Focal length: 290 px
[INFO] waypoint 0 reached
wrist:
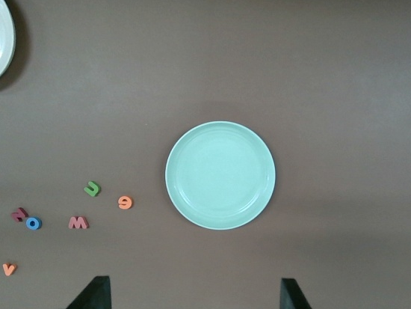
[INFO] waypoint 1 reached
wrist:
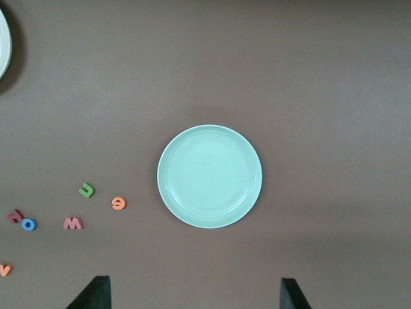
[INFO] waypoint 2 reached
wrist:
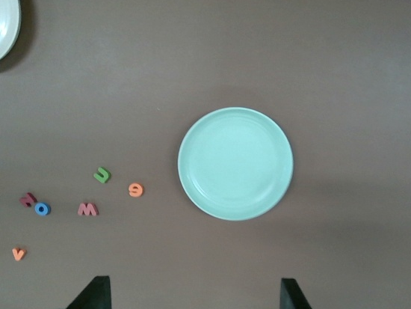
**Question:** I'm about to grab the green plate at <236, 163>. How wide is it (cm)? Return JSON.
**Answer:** {"estimate_cm": 20.0}

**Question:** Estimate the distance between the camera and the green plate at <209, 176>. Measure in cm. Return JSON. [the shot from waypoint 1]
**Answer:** {"estimate_cm": 56.8}

